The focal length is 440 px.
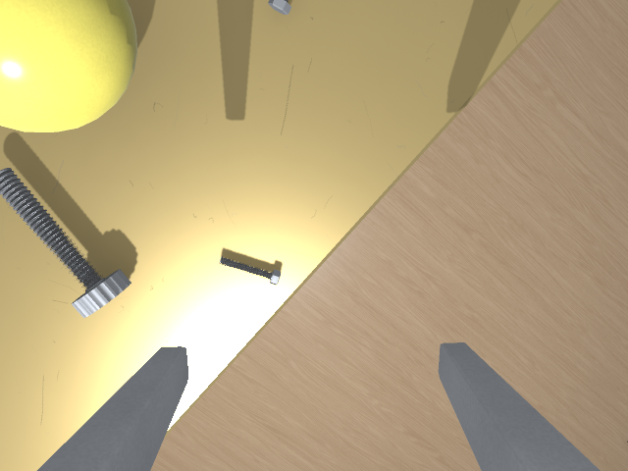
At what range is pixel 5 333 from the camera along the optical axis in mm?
210

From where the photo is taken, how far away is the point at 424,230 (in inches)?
38.70

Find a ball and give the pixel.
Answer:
(63, 61)

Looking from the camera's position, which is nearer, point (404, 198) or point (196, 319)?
point (196, 319)

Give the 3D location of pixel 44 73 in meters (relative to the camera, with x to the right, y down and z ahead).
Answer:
(-0.078, -0.047, 0.128)

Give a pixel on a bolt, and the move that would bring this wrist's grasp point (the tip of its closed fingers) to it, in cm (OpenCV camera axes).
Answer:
(253, 270), offset (-2.7, -2.1, 7.0)

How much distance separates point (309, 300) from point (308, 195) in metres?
0.84

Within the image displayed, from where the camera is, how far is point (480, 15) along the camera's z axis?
18.1cm

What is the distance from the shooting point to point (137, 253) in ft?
0.67

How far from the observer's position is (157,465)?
112.0 cm

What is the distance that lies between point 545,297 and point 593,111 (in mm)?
424

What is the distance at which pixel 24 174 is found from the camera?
0.19 metres

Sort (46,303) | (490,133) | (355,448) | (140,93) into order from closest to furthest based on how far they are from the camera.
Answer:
(140,93), (46,303), (490,133), (355,448)

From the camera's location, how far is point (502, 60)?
186 mm

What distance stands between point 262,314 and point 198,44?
123 millimetres

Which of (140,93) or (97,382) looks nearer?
(140,93)

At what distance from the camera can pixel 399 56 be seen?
184 millimetres

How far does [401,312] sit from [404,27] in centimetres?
90.7

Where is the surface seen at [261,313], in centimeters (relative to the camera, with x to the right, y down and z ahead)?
(-2.5, 3.8, 21.2)
